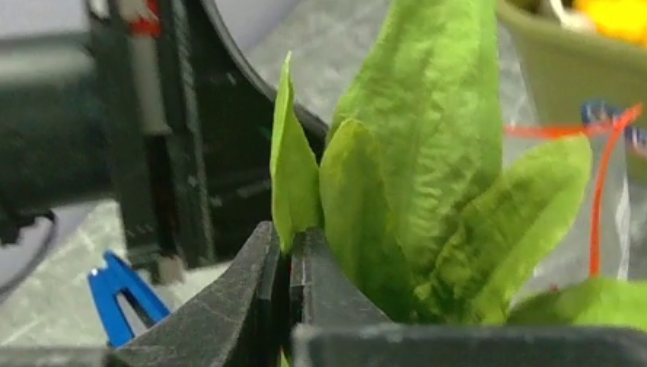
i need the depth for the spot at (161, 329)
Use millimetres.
around 87 mm
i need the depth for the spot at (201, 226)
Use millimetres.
around 203 mm
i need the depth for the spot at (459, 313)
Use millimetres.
around 155 mm
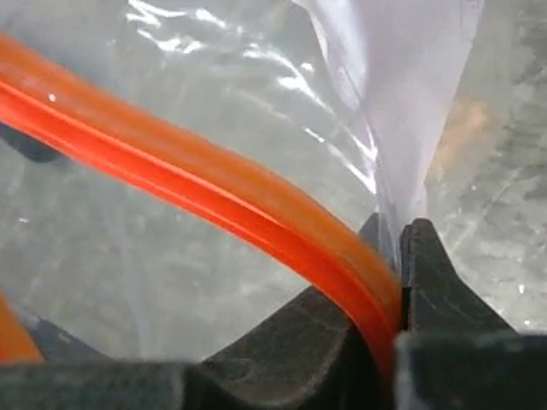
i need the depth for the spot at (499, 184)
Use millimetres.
around 380 mm
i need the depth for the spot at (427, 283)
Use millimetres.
around 101 mm
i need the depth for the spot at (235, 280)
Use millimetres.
around 491 mm
